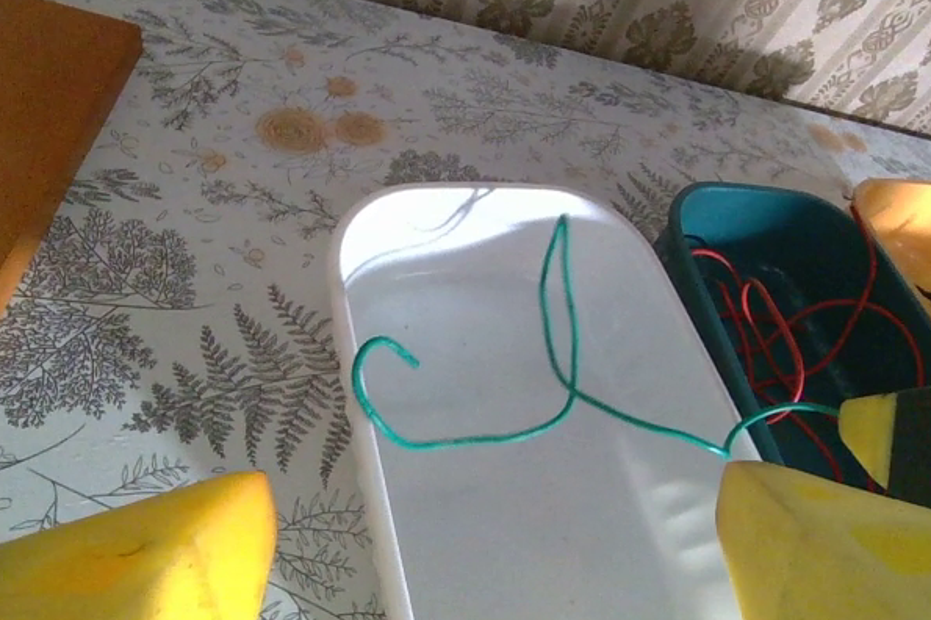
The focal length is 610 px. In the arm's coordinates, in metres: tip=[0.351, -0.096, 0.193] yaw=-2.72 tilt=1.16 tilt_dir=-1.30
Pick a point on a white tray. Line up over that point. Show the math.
White tray: at (362, 446)
Spot straight below the gripper: below the picture
Offset right in the picture ≈ -0.007 m
Offset up in the picture ≈ 0.053 m
Picture right, in the arm's axes = (cos(yaw), sin(yaw)) = (cos(-2.72), sin(-2.72)) = (-0.912, -0.409)
Picture up, in the arm's axes = (-sin(yaw), cos(yaw)) = (0.409, -0.912)
Move = offset right * picture right + offset up * picture up = -0.007 * (-0.912, -0.409) + 0.053 * (0.409, -0.912) = (0.028, -0.045) m
New position = tip + move = (0.351, -0.096) + (0.028, -0.045) = (0.379, -0.141) m
Length of the move = sqrt(0.028^2 + (-0.045)^2) = 0.053 m
Already lined up (within 0.02 m)? 0.053 >= 0.02, so no
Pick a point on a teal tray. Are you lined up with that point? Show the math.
Teal tray: at (714, 204)
Spot straight below the gripper: below the picture
Offset right in the picture ≈ 0.182 m
Offset up in the picture ≈ 0.230 m
Picture right, in the arm's axes = (cos(yaw), sin(yaw)) = (cos(-2.72), sin(-2.72)) = (-0.912, -0.409)
Picture up, in the arm's axes = (-sin(yaw), cos(yaw)) = (0.409, -0.912)
Move = offset right * picture right + offset up * picture up = 0.182 * (-0.912, -0.409) + 0.230 * (0.409, -0.912) = (-0.072, -0.284) m
New position = tip + move = (0.351, -0.096) + (-0.072, -0.284) = (0.279, -0.380) m
Length of the move = sqrt((-0.072)^2 + (-0.284)^2) = 0.293 m
Lined up (within 0.02 m)? 0.293 >= 0.02, so no
